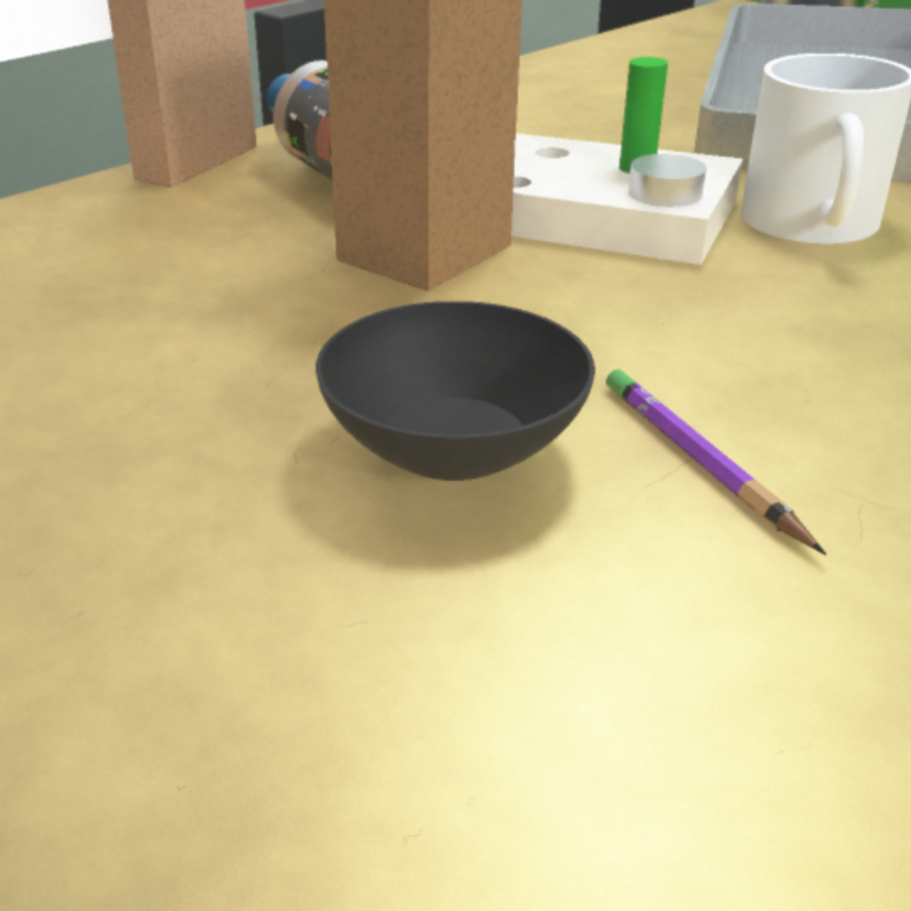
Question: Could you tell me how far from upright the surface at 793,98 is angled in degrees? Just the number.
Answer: 0

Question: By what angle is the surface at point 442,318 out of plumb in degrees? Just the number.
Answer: 18

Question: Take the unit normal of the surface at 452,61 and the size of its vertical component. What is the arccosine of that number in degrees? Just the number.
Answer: 90

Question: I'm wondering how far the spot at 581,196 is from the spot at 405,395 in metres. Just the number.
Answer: 0.212

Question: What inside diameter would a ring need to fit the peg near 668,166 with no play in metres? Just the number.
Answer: 0.041

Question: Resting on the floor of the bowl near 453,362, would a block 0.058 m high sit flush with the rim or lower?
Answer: no

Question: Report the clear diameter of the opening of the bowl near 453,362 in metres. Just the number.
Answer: 0.109

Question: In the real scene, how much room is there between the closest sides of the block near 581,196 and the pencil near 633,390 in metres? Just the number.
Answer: 0.145

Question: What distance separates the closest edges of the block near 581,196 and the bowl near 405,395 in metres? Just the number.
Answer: 0.164

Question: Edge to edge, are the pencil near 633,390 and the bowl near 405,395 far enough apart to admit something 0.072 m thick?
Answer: no

